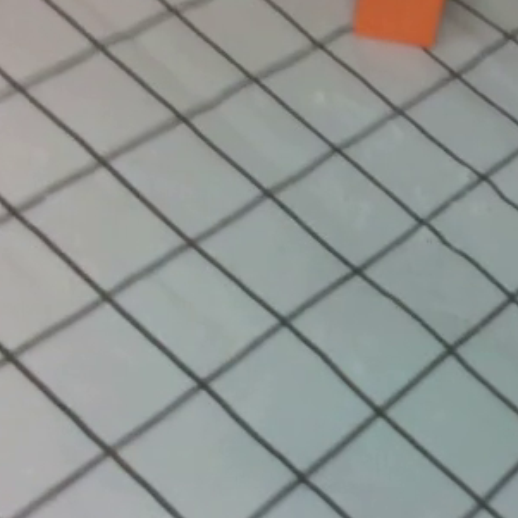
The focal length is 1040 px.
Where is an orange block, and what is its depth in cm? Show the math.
Pixel: (398, 7)
Edge pixels: (353, 13), (441, 13)
Apparent size = 441 − 353 = 88 px
Physical size ≈ 3.9 cm
Depth = focal length × physical size / apparent size = 1040 × 3.9 / 88 = 46.1 cm
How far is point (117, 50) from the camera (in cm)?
43.2
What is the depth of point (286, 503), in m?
0.345
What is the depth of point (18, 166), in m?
0.390
